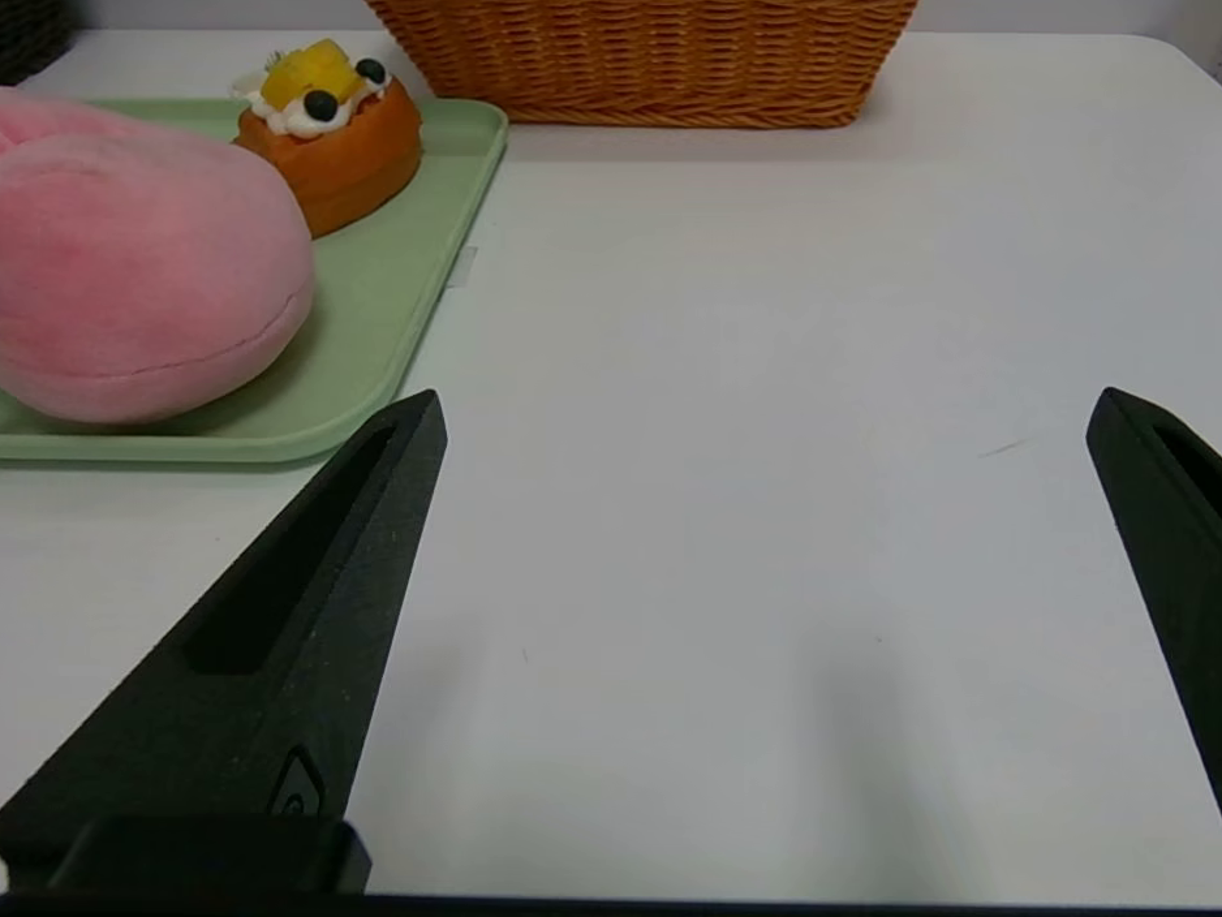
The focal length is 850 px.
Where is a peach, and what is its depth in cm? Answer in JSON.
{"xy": [98, 258], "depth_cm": 22.4}
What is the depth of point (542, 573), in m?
0.226
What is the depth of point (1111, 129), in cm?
44.7
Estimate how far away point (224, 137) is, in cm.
42.6
